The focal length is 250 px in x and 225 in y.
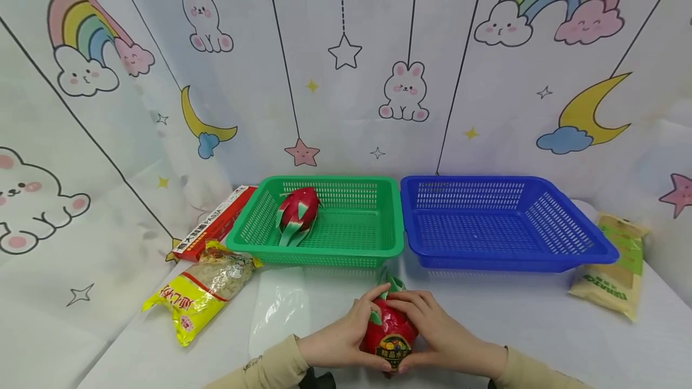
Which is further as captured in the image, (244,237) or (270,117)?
(270,117)

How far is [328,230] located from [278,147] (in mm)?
301

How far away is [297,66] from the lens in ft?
1.83

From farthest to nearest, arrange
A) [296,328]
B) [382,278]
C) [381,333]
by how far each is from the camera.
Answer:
[382,278], [296,328], [381,333]

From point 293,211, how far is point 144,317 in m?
0.36

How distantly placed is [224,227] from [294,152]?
288mm

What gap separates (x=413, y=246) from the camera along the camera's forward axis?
1.538ft

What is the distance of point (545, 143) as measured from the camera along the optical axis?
1.962 ft

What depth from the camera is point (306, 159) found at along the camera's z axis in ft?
2.39

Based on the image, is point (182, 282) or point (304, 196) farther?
point (304, 196)

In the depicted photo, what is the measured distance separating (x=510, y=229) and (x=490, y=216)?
0.181 feet

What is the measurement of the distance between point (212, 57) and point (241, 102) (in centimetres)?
11.5

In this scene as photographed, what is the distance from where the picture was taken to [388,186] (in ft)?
2.04

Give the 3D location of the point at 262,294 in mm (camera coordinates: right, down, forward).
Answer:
(-162, 221, 506)

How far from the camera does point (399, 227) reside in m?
0.50

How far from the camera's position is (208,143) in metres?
0.69

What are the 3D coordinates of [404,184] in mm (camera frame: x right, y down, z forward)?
(146, -27, 615)

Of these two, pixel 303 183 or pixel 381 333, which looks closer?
pixel 381 333

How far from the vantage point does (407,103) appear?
1.882 feet

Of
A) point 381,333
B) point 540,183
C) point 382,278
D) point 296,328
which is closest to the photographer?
point 381,333

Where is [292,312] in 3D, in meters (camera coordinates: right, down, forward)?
(-0.096, 0.245, 0.474)

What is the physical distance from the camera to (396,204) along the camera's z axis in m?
0.56

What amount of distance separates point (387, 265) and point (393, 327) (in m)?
0.19
